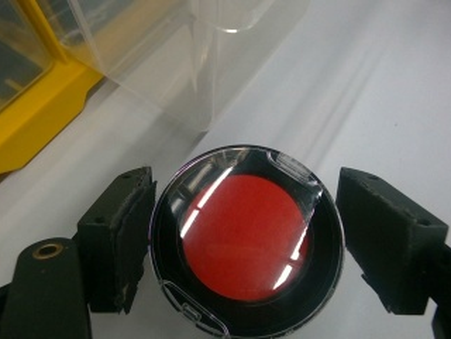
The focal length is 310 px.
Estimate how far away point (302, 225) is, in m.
0.083
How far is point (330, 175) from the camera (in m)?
0.171
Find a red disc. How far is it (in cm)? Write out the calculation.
Position in the image: (244, 225)
Opposite edges: (200, 193), (289, 282)
Span in the image = √((289 - 200)² + (282 - 193)²) = 126 px
Actual span ≈ 3.3 cm
Distance = focal length · actual span / span in the image = 310 · 3.3 / 126 = 8.1 cm
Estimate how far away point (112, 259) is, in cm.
6.6
